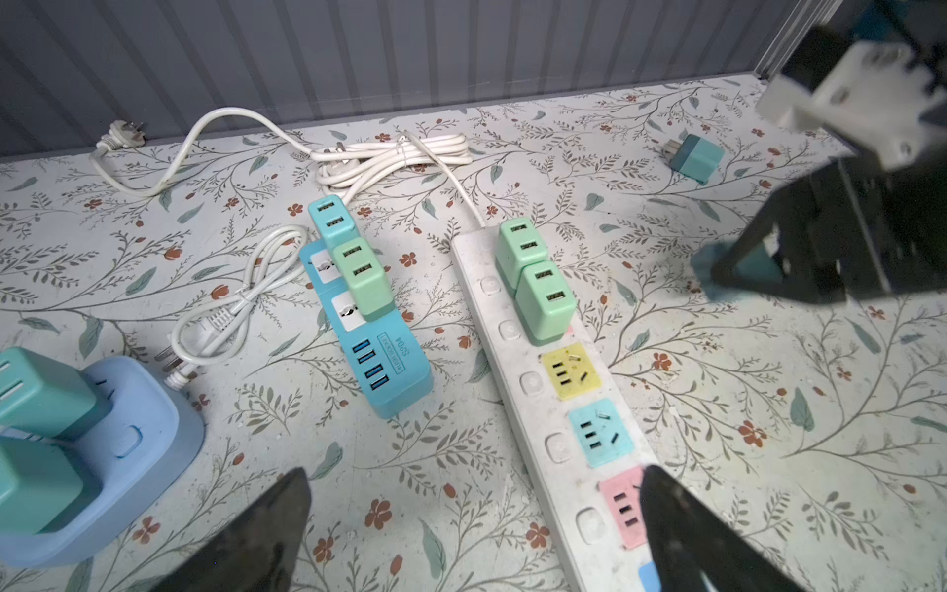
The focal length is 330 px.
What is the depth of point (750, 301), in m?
0.315
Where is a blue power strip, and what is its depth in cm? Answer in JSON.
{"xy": [389, 362], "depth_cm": 24.1}
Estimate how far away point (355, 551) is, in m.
0.209
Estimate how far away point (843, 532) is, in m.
0.221
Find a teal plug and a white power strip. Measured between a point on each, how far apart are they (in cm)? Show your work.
Teal plug: pixel (695, 157), depth ≈ 38.8 cm
White power strip: pixel (593, 516), depth ≈ 19.6 cm
Offset across the image ≈ 33.2 cm
Depth offset = 38.8 - 19.6 = 19.2 cm
Total distance = sqrt(offset across the image^2 + depth offset^2) = sqrt(33.2^2 + 19.2^2) = 38.4 cm
